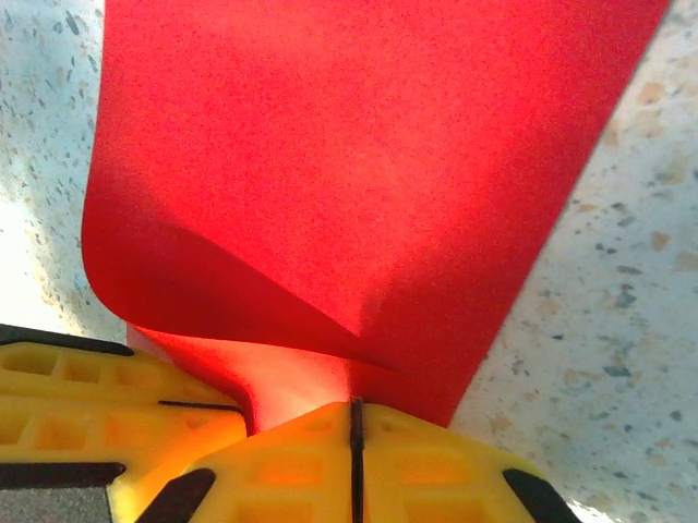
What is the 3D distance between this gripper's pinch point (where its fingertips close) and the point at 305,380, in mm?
15

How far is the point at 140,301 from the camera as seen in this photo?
0.401 feet

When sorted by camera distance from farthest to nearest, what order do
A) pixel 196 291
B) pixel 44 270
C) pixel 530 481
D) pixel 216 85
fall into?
pixel 44 270 > pixel 196 291 > pixel 216 85 > pixel 530 481

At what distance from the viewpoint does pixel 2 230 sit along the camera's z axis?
0.496 feet

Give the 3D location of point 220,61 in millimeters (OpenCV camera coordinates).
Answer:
(-24, -38, 80)

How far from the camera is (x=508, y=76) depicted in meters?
0.057

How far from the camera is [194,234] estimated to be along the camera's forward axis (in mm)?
100

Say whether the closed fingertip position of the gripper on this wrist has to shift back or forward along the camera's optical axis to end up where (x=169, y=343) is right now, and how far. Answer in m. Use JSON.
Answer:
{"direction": "forward", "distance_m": 0.027}

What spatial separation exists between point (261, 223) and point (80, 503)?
0.059 metres

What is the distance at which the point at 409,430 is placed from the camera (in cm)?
7.5

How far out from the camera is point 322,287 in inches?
3.38

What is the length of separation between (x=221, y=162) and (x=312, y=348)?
0.044 metres

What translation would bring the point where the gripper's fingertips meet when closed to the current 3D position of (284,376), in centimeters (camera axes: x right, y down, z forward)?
(-1.7, -0.8, 0.8)

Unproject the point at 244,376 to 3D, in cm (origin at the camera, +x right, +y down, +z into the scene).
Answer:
(-2.7, 2.8, 10.8)

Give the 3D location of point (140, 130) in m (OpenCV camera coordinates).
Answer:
(-0.048, -0.031, 0.097)

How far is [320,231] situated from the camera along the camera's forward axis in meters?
0.082

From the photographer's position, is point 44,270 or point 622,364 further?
point 44,270

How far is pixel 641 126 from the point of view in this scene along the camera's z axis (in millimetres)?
52

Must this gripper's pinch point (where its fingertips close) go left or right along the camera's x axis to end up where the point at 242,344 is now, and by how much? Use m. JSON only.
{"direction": "left", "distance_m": 0.028}

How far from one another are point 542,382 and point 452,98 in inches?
1.87

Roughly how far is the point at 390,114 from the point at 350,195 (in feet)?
0.051

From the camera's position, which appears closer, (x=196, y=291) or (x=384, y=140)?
(x=384, y=140)

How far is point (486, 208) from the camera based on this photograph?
65 mm

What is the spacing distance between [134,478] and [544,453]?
7.4 centimetres

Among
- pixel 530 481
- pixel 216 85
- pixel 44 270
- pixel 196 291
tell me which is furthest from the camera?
pixel 44 270
